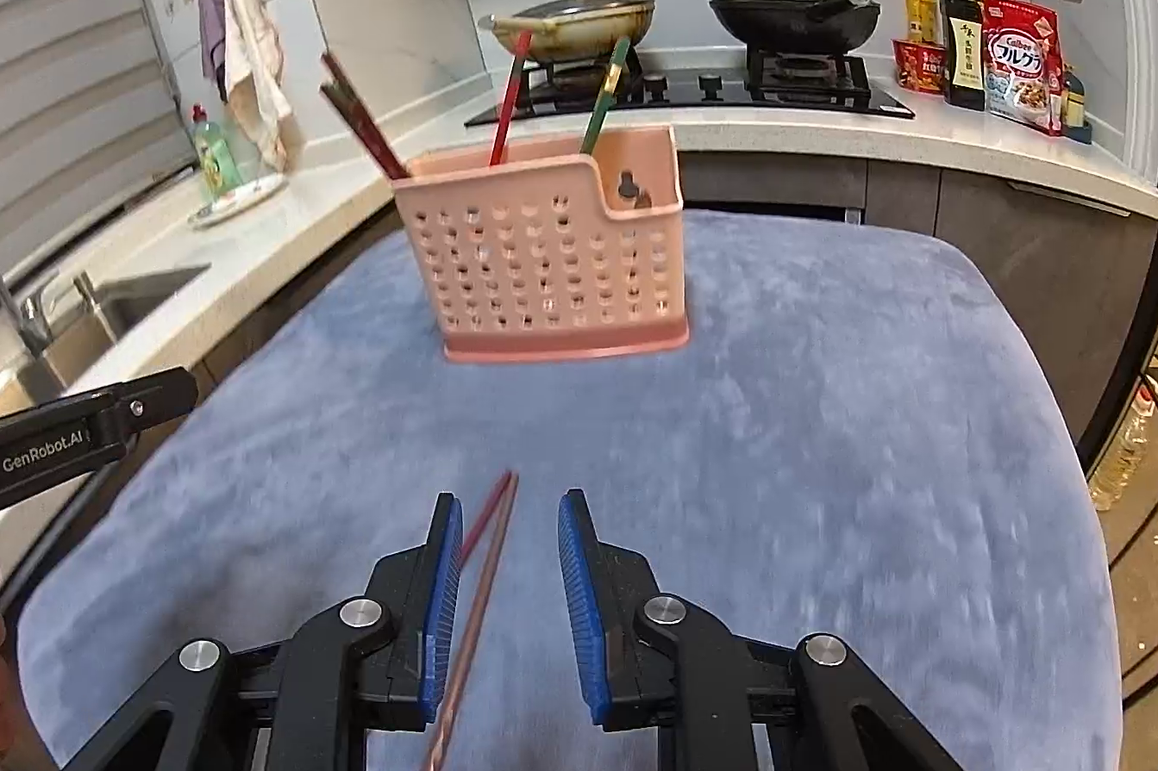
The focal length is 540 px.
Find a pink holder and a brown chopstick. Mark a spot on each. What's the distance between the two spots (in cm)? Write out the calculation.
Pink holder: at (536, 264), depth ≈ 34.5 cm
Brown chopstick: at (469, 634), depth ≈ 23.5 cm
Gap in the image plane ≈ 20.0 cm
Depth gap = 34.5 - 23.5 = 11.0 cm
Straight-line distance = sqrt(gap in the image plane^2 + depth gap^2) = sqrt(20.0^2 + 11.0^2) = 22.8 cm
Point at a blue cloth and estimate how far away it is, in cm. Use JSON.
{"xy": [852, 455], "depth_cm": 26.0}
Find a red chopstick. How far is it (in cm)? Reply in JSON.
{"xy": [522, 43], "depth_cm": 31.9}
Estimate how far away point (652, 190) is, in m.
0.34
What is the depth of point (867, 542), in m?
0.22
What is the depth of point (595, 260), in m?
0.34
